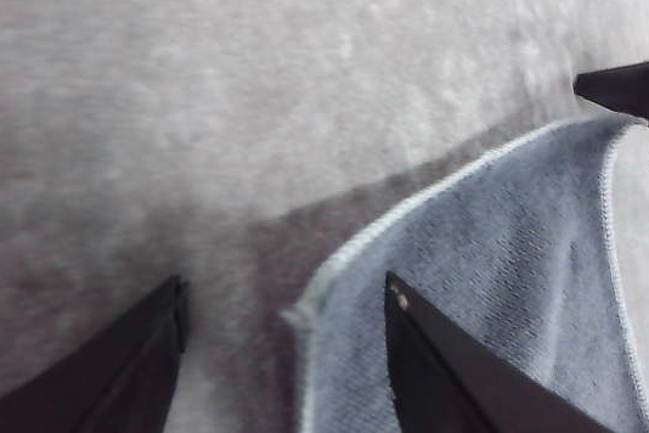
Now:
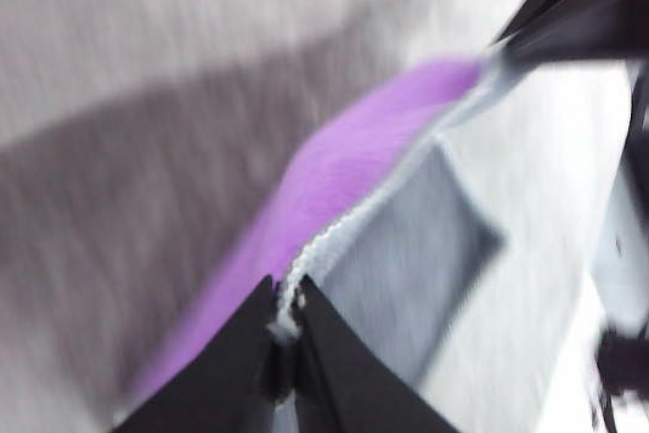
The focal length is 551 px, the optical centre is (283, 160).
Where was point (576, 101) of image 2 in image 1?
out of view
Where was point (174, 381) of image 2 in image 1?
on the gripper
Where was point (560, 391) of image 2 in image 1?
out of view
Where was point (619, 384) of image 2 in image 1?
out of view
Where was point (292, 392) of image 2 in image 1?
on the gripper
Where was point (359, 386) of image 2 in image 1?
on the gripper
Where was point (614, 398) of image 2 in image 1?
out of view
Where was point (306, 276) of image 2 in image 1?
on the gripper
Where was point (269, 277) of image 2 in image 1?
on the gripper
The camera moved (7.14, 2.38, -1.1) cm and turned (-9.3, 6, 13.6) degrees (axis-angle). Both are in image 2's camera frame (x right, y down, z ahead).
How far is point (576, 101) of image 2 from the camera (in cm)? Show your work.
Same point in image 1: out of view, so can't triangulate
Depth by eye ≈ 56.4 cm
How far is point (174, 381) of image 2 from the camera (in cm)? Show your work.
Same point in image 1: it moves with the camera, so can't triangulate
Depth by eye ≈ 8.2 cm
